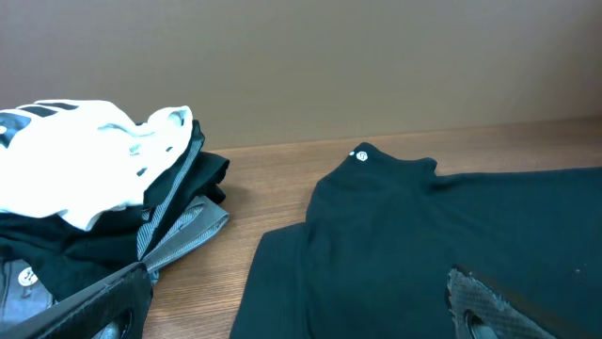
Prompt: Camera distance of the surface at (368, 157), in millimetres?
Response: 549mm

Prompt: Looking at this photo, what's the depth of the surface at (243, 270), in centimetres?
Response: 33.0cm

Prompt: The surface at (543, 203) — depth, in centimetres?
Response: 44.0cm

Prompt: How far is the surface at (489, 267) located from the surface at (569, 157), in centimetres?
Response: 41.1cm

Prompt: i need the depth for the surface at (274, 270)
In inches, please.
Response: 12.7in

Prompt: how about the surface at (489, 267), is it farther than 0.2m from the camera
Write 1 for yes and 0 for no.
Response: 1

